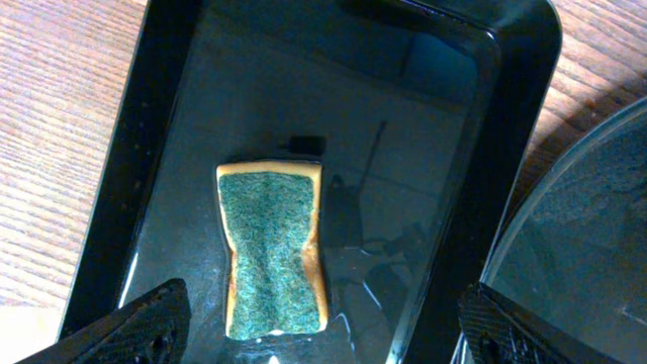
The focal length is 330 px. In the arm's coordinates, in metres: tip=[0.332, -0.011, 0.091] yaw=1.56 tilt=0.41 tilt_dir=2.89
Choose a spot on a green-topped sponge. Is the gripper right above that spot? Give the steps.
Green-topped sponge: at (273, 248)
Spot straight below the gripper: (309, 239)
Error right in the picture: about -0.019 m
Error up in the picture: about -0.004 m
Picture right, in the arm's axes = (cos(yaw), sin(yaw)) = (cos(1.56), sin(1.56)) = (0.011, 1.000)
Picture up, in the arm's axes = (-sin(yaw), cos(yaw)) = (-1.000, 0.011)
Move = error right * picture right + error up * picture up = -0.019 * (0.011, 1.000) + (-0.004) * (-1.000, 0.011) = (0.004, -0.019) m
Target = tip + move = (0.332, -0.011) + (0.004, -0.019) = (0.336, -0.030) m
Distance to move = sqrt(0.004^2 + (-0.019)^2) = 0.019 m
Lined up (within 0.02 m)? 0.019 < 0.02, so yes
